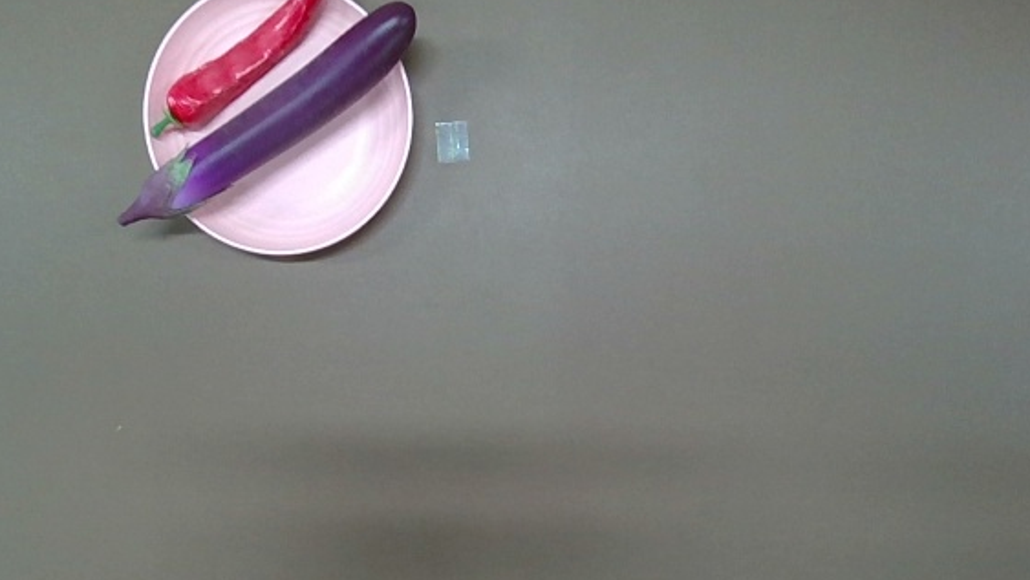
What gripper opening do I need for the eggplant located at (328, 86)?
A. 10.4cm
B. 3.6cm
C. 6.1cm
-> B
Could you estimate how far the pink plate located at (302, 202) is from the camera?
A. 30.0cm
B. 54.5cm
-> B
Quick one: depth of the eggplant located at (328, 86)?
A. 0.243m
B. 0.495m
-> B
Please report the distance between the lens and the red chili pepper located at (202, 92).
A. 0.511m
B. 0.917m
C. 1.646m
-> A
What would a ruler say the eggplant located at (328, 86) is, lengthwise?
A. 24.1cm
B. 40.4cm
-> A
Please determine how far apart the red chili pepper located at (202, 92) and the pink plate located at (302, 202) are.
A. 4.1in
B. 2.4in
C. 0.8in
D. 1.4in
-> A
